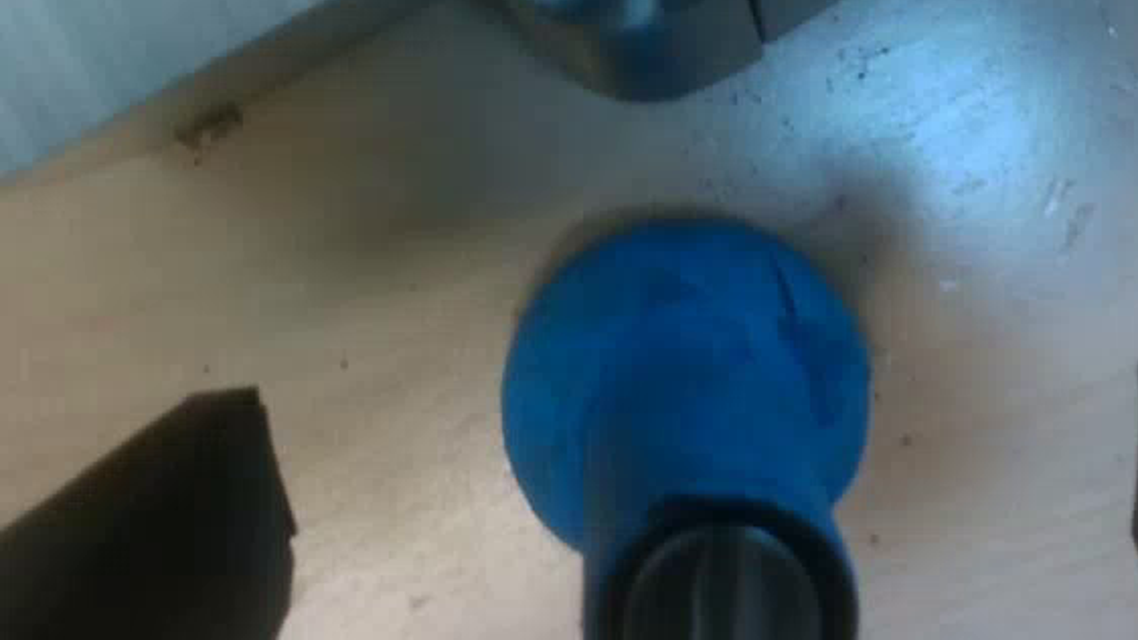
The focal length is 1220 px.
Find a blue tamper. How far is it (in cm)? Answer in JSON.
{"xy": [685, 375], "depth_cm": 14.0}
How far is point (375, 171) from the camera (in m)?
0.170
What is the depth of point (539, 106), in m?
0.170
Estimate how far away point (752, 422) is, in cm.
12.7
